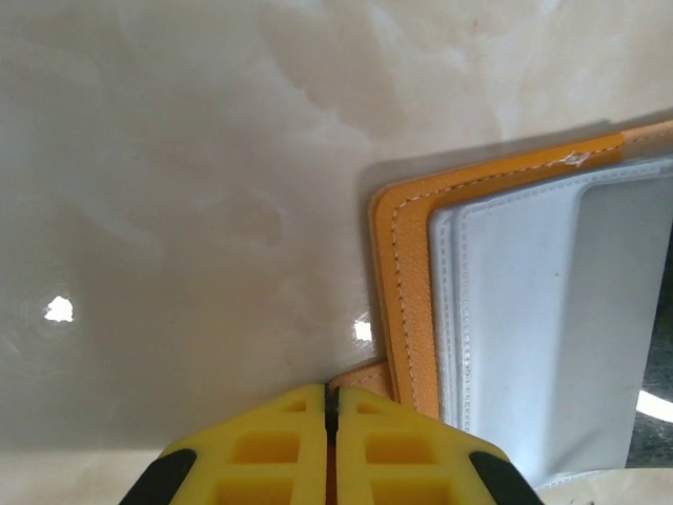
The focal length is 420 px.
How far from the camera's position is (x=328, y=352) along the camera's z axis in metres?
0.091

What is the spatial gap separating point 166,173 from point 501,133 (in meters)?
0.064

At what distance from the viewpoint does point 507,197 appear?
0.269 feet

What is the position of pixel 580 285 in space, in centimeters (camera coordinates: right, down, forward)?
(5.9, 0.7, 9.6)

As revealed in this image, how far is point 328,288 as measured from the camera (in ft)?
0.278

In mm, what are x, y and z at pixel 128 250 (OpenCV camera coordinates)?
(-35, -1, 71)

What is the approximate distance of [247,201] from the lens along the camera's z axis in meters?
0.073

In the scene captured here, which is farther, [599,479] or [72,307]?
[599,479]

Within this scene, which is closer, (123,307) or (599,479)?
(123,307)

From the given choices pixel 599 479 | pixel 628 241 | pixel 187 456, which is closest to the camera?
pixel 187 456

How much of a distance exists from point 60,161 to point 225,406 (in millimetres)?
57

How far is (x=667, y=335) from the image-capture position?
0.353ft

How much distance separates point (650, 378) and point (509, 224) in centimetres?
6.9

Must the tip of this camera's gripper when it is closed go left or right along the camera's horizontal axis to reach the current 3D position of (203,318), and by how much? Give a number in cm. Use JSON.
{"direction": "left", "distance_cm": 2.5}

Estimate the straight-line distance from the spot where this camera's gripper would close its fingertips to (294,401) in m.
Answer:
0.016

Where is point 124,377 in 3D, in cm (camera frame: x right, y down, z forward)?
(-4.0, 2.3, 8.0)

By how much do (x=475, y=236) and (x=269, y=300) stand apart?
0.142 ft

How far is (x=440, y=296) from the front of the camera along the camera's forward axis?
0.282 feet

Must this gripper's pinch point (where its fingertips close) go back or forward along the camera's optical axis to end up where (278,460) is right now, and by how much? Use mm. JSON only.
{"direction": "back", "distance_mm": 22}

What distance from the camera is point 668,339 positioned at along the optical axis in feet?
0.354

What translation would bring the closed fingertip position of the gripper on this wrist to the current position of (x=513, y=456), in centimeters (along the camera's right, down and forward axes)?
(4.9, 2.0, 1.7)

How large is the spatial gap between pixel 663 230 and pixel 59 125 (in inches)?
4.94

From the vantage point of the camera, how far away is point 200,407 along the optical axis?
0.087 meters

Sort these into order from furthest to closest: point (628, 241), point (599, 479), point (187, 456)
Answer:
point (599, 479), point (628, 241), point (187, 456)

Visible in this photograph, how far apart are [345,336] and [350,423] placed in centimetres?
2.2

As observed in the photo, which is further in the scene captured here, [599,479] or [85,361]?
[599,479]

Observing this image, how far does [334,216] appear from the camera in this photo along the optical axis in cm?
7.9
